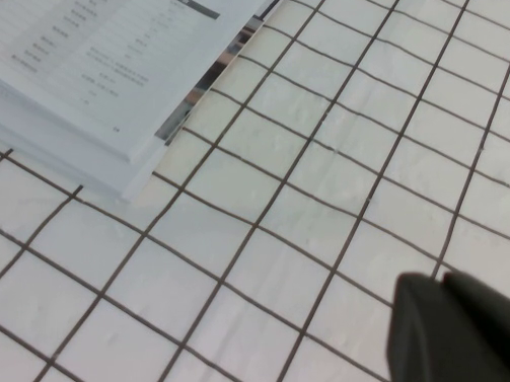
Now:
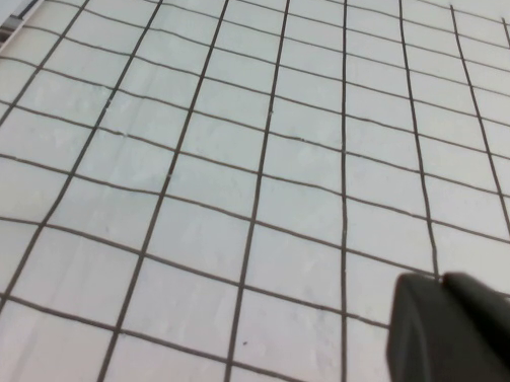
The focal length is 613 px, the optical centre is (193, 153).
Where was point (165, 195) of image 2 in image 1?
[362, 218]
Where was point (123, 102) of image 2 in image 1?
[338, 117]
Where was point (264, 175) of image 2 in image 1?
[460, 216]
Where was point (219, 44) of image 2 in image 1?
[443, 63]
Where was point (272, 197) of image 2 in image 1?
[463, 240]
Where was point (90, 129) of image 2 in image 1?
[305, 139]
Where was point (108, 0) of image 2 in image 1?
[342, 2]
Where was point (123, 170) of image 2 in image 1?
[328, 186]
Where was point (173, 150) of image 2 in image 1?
[377, 174]
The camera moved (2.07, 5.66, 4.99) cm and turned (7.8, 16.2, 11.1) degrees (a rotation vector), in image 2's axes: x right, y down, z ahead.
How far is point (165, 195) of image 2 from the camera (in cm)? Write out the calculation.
Same point in image 1: (362, 218)
Lens distortion: small
With the camera's turn undone = (362, 218) rotated by (-7.8, -16.2, -11.1) degrees = (204, 283)
Parallax in y = 283 - 195 = 88 px
Pixels from centre = 283 - 153 = 130 px
Depth = (focal length * move down - pixels from centre * move ahead) / parallax = (613 * 5.66 - 130 * 4.99) / 88 = (3469.58 - 648.7) / 88 = 2820.88 / 88 = 32.1 cm
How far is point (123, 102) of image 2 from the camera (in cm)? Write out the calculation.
Same point in image 1: (338, 117)
Lens distortion: small
With the camera's turn undone = (338, 117) rotated by (-7.8, -16.2, -11.1) degrees = (161, 190)
Parallax in y = 190 - 102 = 88 px
Pixels from centre = 190 - 153 = 37 px
Depth = (focal length * move down - pixels from centre * move ahead) / parallax = (613 * 5.66 - 37 * 4.99) / 88 = (3469.58 - 184.63) / 88 = 3284.95 / 88 = 37.3 cm
